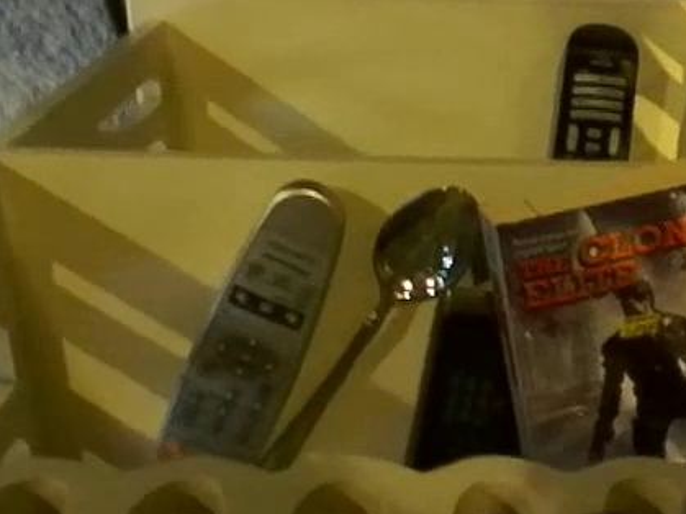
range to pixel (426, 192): 56 centimetres.
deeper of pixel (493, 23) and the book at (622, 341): Pixel (493, 23).
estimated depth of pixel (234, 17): 90 centimetres.
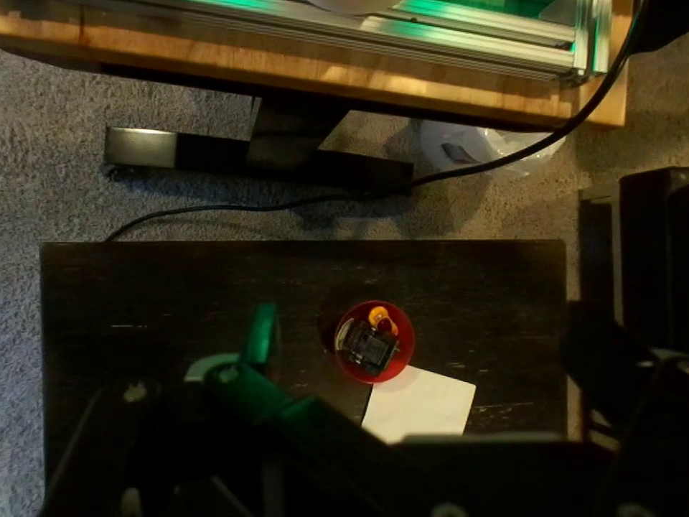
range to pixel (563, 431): 89 centimetres.
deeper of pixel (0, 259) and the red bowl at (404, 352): Pixel (0, 259).
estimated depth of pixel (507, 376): 86 centimetres.
